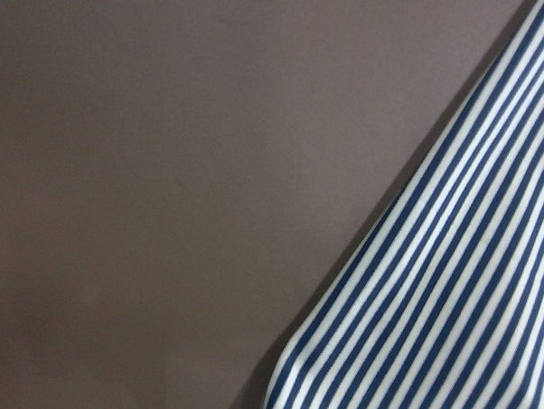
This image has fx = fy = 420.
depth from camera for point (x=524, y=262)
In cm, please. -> Maybe 16.1 cm.
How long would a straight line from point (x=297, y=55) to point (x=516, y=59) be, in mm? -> Just about 86 mm.
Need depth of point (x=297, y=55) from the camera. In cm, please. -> That's 16.8 cm.
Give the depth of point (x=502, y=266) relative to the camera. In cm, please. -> Looks like 16.0 cm.
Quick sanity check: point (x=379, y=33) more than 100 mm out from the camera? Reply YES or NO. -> YES
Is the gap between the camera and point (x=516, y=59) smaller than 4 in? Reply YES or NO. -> NO
